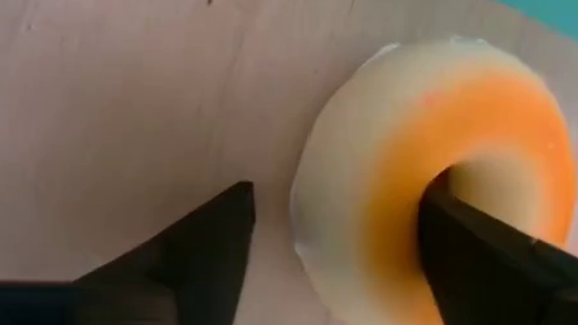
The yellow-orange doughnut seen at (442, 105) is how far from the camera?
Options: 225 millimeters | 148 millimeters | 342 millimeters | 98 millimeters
98 millimeters
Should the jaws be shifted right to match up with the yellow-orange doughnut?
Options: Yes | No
Yes
